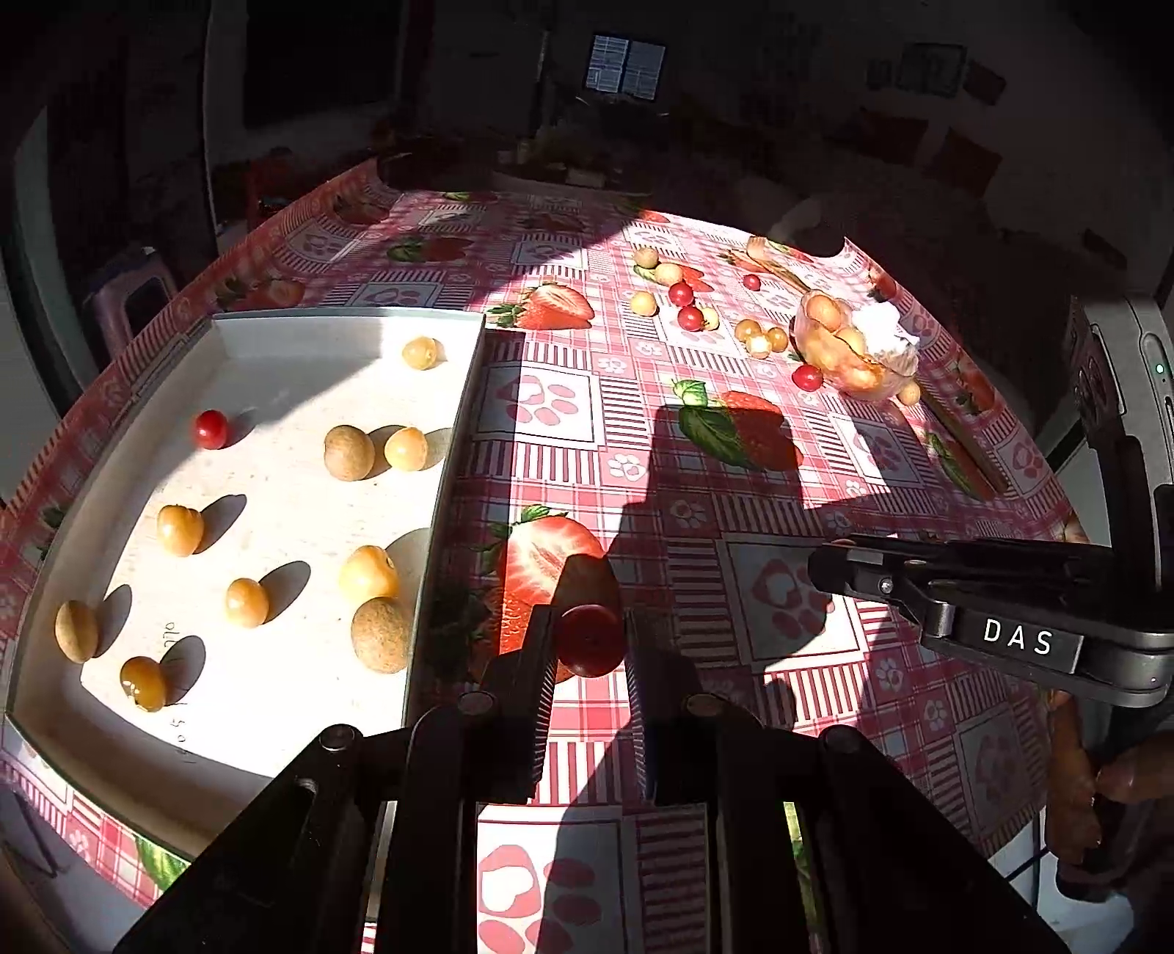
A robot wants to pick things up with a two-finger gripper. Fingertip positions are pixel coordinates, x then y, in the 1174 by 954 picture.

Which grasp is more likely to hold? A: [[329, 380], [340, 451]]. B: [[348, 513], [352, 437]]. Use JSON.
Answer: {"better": "B", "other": "misses"}

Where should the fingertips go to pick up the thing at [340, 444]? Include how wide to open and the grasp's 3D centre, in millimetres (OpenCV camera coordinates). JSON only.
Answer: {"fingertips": [[363, 423], [371, 523]], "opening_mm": 67, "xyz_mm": [-109, -16, 200]}

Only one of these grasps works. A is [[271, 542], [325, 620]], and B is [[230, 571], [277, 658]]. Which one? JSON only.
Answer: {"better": "B", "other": "misses"}

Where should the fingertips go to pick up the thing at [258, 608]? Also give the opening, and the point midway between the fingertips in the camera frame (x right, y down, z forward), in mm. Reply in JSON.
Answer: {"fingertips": [[222, 649], [285, 576]], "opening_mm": 43, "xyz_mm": [-136, 45, 141]}

